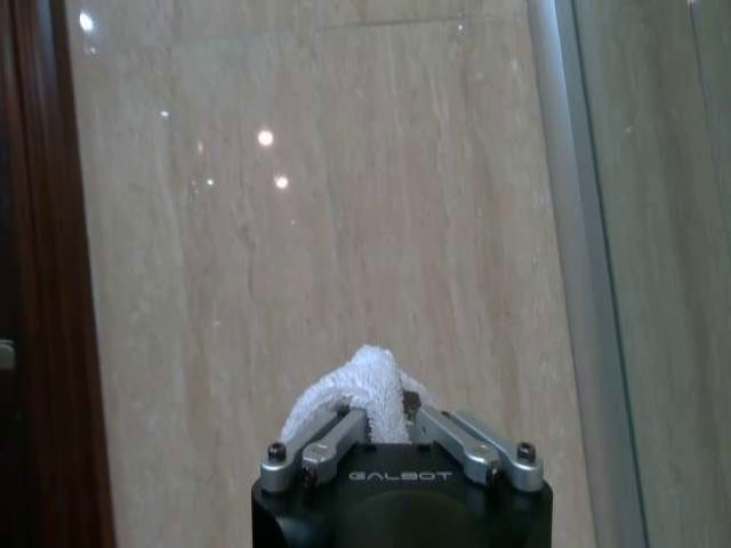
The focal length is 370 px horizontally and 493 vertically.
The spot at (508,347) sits 42.8 centimeters from the camera.
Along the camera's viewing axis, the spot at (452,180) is 43.0 centimeters out.
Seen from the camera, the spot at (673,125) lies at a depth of 45.0 centimeters.
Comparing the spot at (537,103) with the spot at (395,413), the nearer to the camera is the spot at (395,413).
